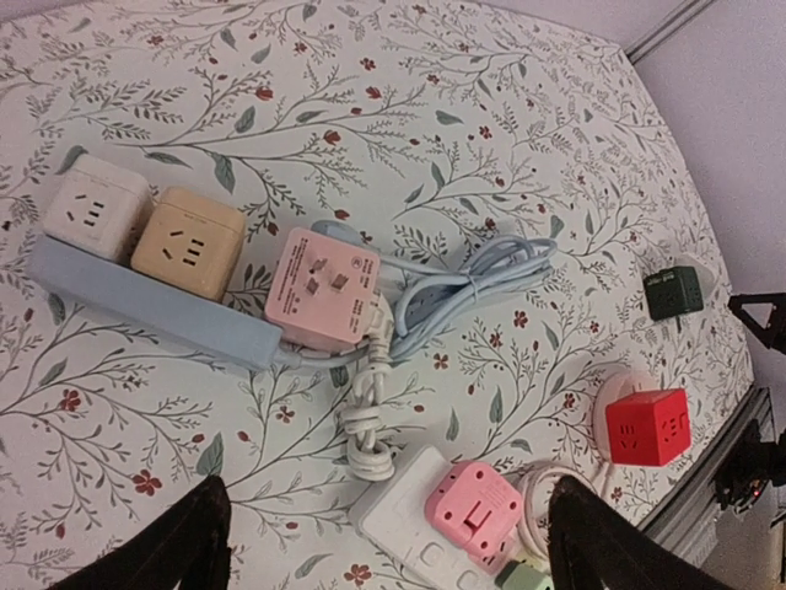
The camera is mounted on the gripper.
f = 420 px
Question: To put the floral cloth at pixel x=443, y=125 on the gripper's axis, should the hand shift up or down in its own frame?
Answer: Up

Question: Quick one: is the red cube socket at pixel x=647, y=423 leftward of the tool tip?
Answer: No

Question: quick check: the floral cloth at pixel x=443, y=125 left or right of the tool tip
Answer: Right

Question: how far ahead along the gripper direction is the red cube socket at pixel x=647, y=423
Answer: Around 0.16 m

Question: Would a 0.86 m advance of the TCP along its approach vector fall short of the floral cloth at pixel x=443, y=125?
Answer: No

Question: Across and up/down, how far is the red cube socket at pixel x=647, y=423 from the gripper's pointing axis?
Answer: 0.22 m right; 0.14 m down

